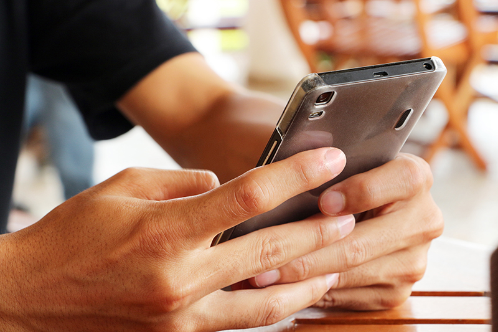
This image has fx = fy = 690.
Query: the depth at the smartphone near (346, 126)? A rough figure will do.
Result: 33cm or so.
